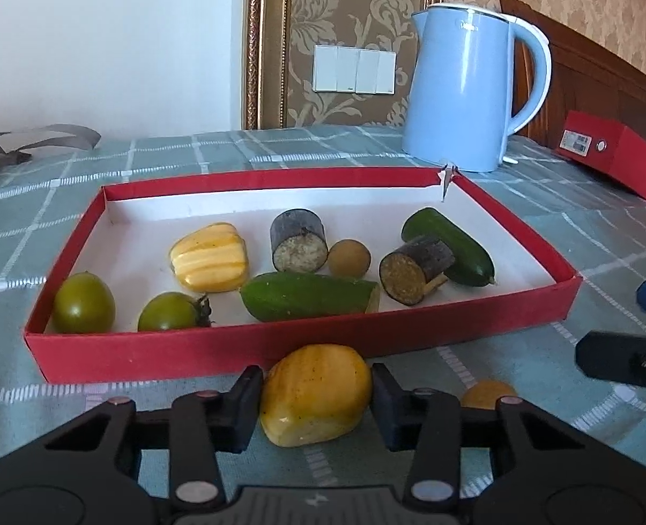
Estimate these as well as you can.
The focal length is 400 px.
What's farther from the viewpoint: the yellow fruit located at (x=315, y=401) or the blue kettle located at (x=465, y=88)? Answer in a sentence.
Comparing the yellow fruit located at (x=315, y=401) with the blue kettle located at (x=465, y=88), the object at greater depth is the blue kettle.
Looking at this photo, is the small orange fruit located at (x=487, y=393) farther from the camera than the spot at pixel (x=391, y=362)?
no
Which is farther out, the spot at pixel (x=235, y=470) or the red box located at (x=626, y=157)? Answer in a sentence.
When the spot at pixel (x=235, y=470) and the red box located at (x=626, y=157) are compared by camera distance, the farther is the red box located at (x=626, y=157).
